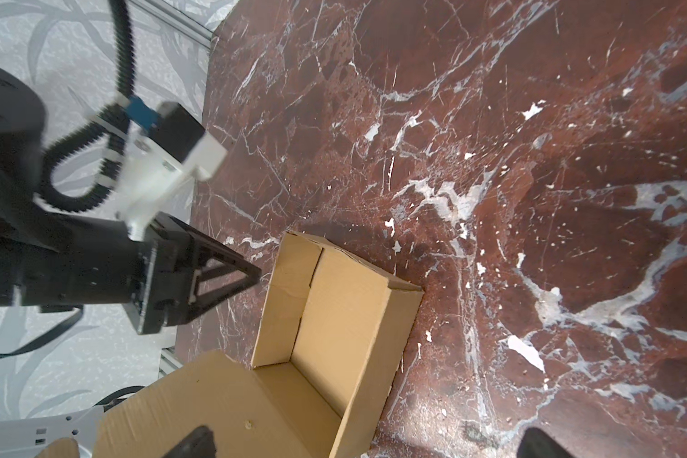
The gap from the gripper tips to the box near (290, 415) is around 23.5 cm.
